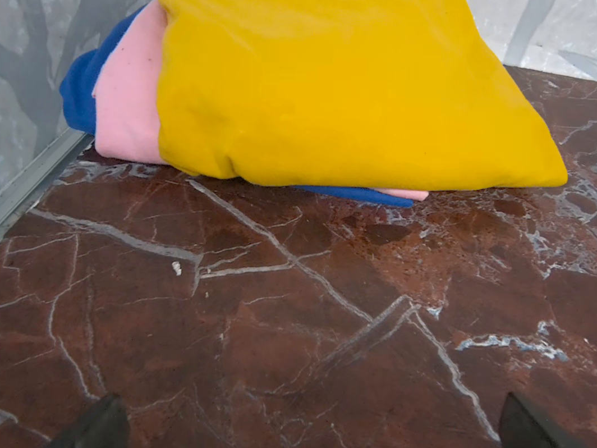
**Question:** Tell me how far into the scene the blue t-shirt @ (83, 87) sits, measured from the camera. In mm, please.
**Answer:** 244 mm

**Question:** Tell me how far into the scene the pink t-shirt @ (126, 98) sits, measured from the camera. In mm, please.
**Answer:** 224 mm

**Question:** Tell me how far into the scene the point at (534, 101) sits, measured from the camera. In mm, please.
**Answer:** 326 mm

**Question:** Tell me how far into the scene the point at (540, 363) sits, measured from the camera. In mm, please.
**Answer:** 184 mm

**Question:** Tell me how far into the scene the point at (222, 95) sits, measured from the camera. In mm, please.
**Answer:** 188 mm

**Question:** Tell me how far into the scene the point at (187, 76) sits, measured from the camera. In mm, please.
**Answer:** 189 mm

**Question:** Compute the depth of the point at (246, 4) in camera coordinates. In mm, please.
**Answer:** 240 mm

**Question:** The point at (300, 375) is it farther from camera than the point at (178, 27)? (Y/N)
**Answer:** N

